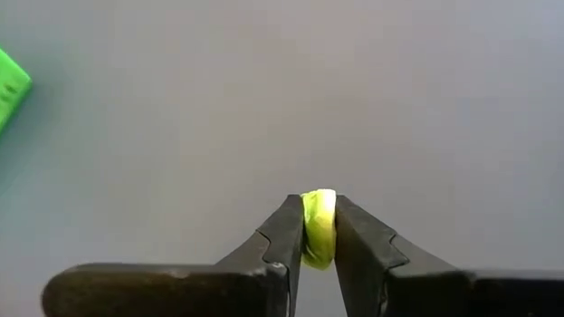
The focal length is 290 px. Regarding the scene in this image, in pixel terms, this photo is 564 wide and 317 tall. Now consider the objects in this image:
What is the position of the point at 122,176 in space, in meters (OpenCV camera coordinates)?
(-0.131, 0.015, 0.241)

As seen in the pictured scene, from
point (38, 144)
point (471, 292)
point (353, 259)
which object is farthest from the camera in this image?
point (38, 144)

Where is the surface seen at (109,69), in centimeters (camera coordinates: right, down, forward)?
(-14.1, -7.3, 24.0)

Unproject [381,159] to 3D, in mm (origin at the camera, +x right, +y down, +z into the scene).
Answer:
(87, 1, 254)

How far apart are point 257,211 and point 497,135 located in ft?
0.733

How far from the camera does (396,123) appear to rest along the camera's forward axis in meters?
0.255

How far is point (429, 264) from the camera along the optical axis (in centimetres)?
6.1

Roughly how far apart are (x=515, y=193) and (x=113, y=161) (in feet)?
1.151

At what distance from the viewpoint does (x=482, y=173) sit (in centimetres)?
25.9

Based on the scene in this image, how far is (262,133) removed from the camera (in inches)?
9.77

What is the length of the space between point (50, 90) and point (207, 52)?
131 mm

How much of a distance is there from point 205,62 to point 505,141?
273 mm

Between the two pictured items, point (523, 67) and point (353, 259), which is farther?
point (523, 67)

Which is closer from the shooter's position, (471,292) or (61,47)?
(471,292)

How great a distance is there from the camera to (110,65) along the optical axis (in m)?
0.240

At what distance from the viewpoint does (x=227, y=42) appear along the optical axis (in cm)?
24.5

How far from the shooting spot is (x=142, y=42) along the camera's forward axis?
0.241 metres

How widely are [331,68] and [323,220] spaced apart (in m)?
0.187

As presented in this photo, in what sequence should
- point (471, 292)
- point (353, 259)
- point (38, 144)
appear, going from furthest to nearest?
point (38, 144) → point (353, 259) → point (471, 292)

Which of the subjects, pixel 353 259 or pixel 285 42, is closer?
pixel 353 259

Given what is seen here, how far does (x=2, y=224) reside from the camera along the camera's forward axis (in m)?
0.235

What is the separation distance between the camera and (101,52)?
239 millimetres

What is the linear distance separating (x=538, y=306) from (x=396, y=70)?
0.802 feet
